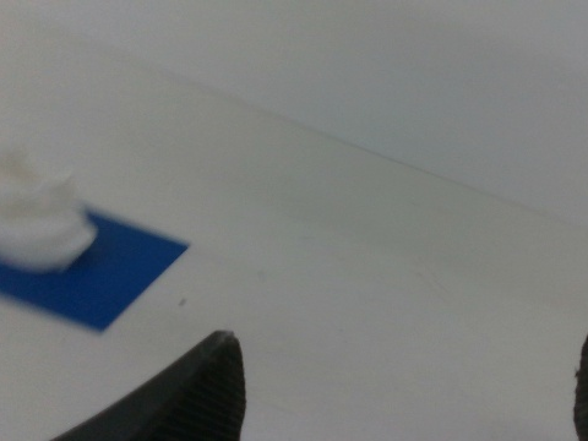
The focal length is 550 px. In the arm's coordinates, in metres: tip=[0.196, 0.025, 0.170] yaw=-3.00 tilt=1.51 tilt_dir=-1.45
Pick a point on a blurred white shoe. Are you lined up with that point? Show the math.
Blurred white shoe: at (36, 227)
Where the gripper would land if lowered vertically: below the image
Gap right in the image ≈ -0.188 m
Gap up in the image ≈ 0.205 m
Image right, in the arm's axes = (cos(yaw), sin(yaw)) = (cos(-3.00), sin(-3.00)) = (-0.990, -0.141)
Image up, in the arm's axes = (-sin(yaw), cos(yaw)) = (0.141, -0.990)
Move = gap right × image right + gap up × image up = -0.188 × (-0.990, -0.141) + 0.205 × (0.141, -0.990) = (0.215, -0.176) m
New position = tip + move = (0.196, 0.025) + (0.215, -0.176) = (0.411, -0.151) m
Length of the move = √(0.215² + (-0.176)²) = 0.278 m
Lined up (within 0.02 m)? 0.278 ≥ 0.02, so no
